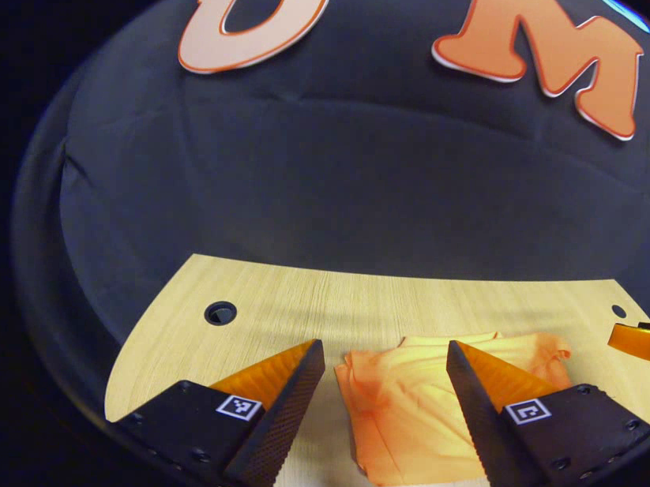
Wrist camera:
For the point at (244,234) and the point at (387,185), whose distance to the camera is larger? -> I think the point at (244,234).
whats closer to the camera the point at (179,283) or the point at (548,408) -> The closer one is the point at (548,408).
How far off is the point at (202,305) from whoever took this picture? -> 38.3 cm or so.
